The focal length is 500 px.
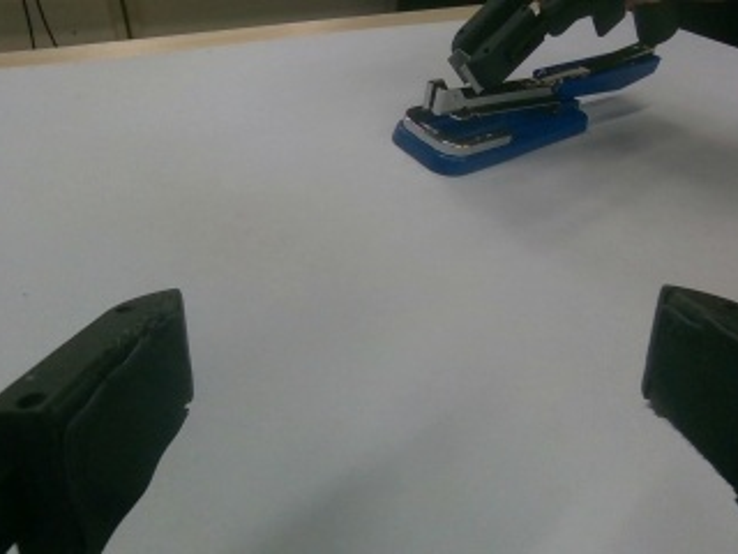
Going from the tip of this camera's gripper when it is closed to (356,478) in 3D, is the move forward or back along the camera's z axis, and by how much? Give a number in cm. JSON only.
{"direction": "forward", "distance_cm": 3.4}

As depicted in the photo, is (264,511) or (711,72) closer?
(264,511)

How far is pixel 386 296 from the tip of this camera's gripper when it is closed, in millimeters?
92

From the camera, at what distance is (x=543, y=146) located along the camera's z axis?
0.314 meters

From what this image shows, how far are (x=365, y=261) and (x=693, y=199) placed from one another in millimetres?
203

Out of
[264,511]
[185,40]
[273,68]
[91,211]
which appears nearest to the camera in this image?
[264,511]

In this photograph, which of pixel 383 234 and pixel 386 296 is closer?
pixel 386 296

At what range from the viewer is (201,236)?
0.222 meters

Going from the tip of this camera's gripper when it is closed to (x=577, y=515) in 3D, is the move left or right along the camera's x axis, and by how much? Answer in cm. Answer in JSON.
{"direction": "right", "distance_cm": 5.2}

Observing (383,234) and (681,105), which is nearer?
(383,234)

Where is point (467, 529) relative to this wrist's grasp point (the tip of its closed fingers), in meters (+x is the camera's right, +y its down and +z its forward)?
(0.018, 0.063, 0.027)

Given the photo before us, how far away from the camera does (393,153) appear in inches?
11.46

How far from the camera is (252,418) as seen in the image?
159 mm

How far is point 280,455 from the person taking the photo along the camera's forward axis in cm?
15.1

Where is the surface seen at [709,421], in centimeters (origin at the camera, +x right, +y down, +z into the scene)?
(5.2, 2.2, 7.6)

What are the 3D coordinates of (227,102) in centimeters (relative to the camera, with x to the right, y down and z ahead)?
(-9.1, -11.2, 32.0)

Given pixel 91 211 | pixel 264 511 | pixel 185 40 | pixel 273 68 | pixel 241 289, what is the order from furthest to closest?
pixel 185 40 → pixel 273 68 → pixel 91 211 → pixel 241 289 → pixel 264 511

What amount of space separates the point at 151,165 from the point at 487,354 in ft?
0.637

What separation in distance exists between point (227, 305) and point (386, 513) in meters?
0.097

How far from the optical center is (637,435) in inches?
6.62

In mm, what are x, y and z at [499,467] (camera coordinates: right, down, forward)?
(40, 59, 155)

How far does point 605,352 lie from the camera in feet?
0.638

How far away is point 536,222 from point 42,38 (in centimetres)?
135.2

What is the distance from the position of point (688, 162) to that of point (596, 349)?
0.199m

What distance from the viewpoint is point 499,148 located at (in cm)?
28.7

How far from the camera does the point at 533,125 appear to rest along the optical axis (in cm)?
30.8

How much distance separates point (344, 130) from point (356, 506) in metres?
0.227
